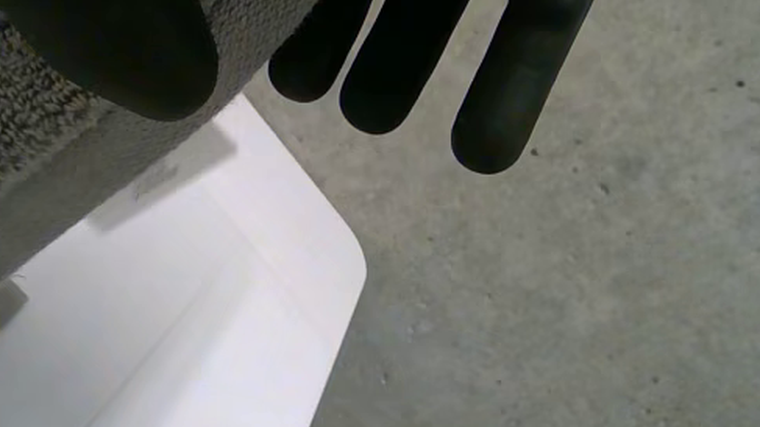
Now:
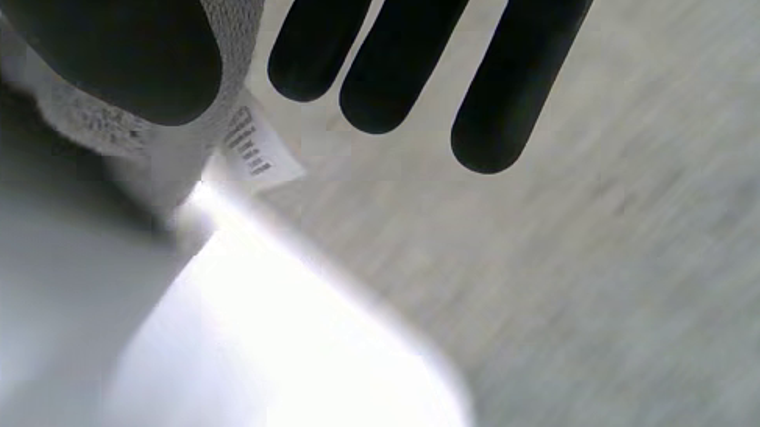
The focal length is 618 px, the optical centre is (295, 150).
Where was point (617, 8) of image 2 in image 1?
out of view
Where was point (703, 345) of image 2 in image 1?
[563, 277]
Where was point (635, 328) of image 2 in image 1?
[514, 252]
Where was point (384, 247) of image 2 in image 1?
[331, 142]
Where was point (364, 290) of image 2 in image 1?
[309, 173]
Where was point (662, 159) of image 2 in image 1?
[571, 124]
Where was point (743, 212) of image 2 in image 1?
[624, 182]
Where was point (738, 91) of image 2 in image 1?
[649, 82]
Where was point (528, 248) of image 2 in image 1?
[445, 170]
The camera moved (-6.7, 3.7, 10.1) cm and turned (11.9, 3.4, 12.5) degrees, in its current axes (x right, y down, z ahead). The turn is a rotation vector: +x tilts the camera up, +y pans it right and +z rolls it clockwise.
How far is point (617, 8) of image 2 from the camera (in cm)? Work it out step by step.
Match in image 1: out of view, so can't triangulate
Depth ≈ 48.0 cm
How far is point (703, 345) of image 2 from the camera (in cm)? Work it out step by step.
Match in image 1: (563, 277)
Lens distortion: small
Corrected for the turn = (563, 277) rotated by (-11.9, -3.4, -12.5) degrees = (570, 351)
Shift in x = 570 − 703 = -133 px
Pixels from centre = 570 − 295 = 275 px
Depth = (focal length × move right − pixels from centre × move ahead) / shift = (618 × (-6.7) − 275 × 10.1) / (-133) = (-4140.6 − 2777.5) / (-133) = -6918.1 / (-133) = 52.0 cm
